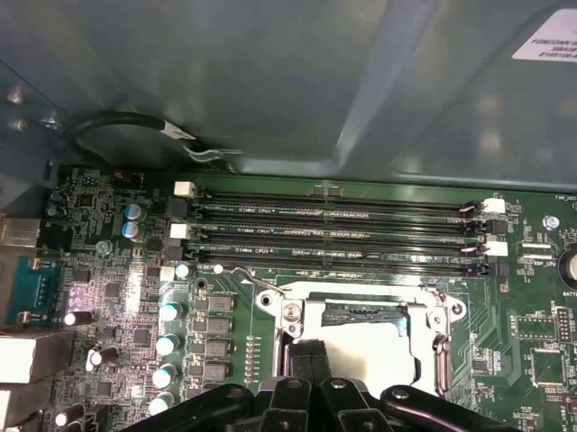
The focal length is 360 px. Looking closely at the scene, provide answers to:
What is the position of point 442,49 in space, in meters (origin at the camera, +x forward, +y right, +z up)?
(0.087, 0.038, 0.042)

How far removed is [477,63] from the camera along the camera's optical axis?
0.300 ft

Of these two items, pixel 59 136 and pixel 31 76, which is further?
pixel 59 136

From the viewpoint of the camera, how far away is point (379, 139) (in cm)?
14.1

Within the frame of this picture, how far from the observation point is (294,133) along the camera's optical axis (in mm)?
145

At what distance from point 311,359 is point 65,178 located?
0.496 ft

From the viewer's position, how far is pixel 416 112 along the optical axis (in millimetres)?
119

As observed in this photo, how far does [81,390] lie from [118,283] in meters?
0.051

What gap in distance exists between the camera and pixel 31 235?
152 millimetres

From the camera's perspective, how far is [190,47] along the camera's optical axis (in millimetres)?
95

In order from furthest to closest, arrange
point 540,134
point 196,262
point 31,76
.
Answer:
point 196,262, point 540,134, point 31,76

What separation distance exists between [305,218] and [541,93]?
0.354 ft

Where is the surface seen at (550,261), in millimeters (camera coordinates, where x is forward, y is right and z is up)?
(183, 136, -22)

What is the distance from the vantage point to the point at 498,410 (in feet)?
0.553

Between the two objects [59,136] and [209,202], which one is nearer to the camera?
[59,136]

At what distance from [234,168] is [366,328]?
102mm

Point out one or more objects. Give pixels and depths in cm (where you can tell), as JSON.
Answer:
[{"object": "cover", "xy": [439, 328], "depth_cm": 16.9}, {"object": "thin wire lever", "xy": [257, 281]}, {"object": "cpu", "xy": [374, 346], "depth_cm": 16.5}, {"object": "case wall", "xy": [271, 81], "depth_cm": 10.9}]

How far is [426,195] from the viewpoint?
7.28 inches
